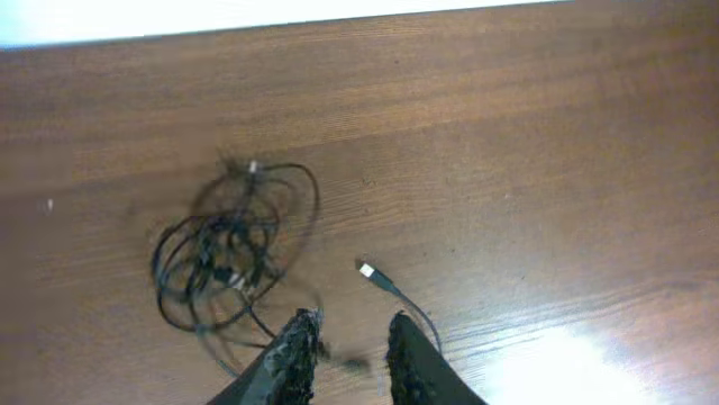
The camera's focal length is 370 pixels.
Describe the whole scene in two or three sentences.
A dark, tangled cable lies on the left side of a brown wood-grain surface, and a cable end with a light metallic tip lies near the middle. Two black gripper fingers reach in from the bottom edge. There is a bright glare at the lower right and a bright strip along the top left.
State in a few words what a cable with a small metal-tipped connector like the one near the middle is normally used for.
Charging or connecting electronic devices
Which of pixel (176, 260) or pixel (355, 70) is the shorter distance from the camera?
pixel (176, 260)
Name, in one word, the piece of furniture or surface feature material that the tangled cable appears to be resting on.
Wood
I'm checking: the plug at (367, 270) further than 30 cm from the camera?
yes
